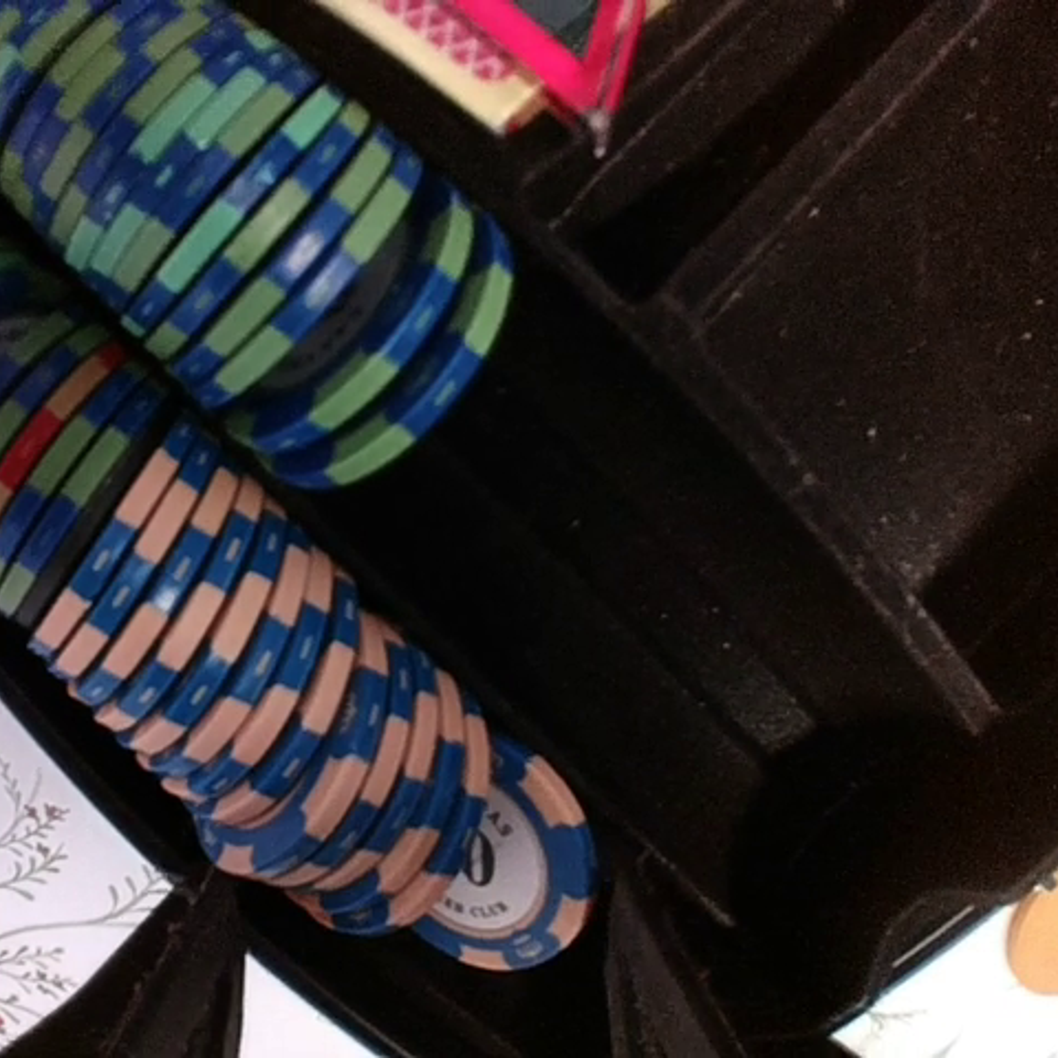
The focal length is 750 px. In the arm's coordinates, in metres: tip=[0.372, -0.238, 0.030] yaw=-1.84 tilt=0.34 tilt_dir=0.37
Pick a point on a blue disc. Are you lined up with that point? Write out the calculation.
Blue disc: pixel (510, 915)
Going straight down, the gripper lands at: (426, 899)
Error right in the image ≈ 0.012 m
Error up in the image ≈ -0.002 m
Image right, in the arm's axes = (cos(yaw), sin(yaw)) = (cos(-1.84), sin(-1.84)) = (-0.266, -0.964)
Image up, in the arm's axes = (-sin(yaw), cos(yaw)) = (0.964, -0.266)
Move = error right × image right + error up × image up = 0.012 × (-0.266, -0.964) + (-0.002) × (0.964, -0.266) = (-0.005, -0.011) m
New position = tip + move = (0.372, -0.238) + (-0.005, -0.011) = (0.367, -0.249) m
Distance to move = √((-0.005)² + (-0.011)²) = 0.012 m
Lined up (within 0.02 m)? 0.012 < 0.02, so yes
